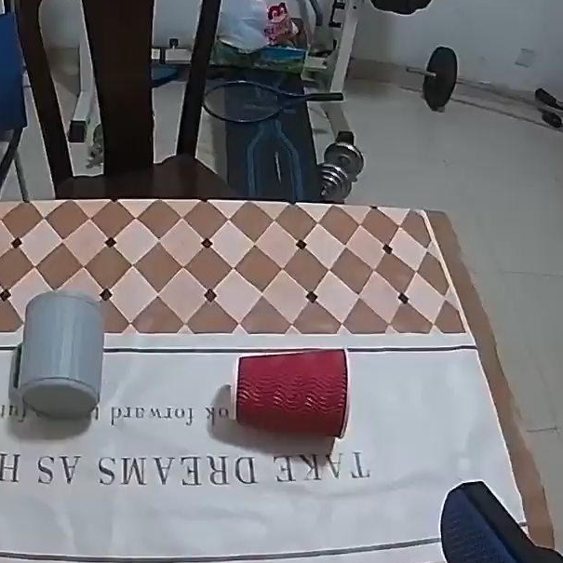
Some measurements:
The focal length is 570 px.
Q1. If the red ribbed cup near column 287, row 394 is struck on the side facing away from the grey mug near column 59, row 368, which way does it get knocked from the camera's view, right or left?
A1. left

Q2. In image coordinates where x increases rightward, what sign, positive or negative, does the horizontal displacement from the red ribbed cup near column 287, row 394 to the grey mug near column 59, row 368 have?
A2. negative

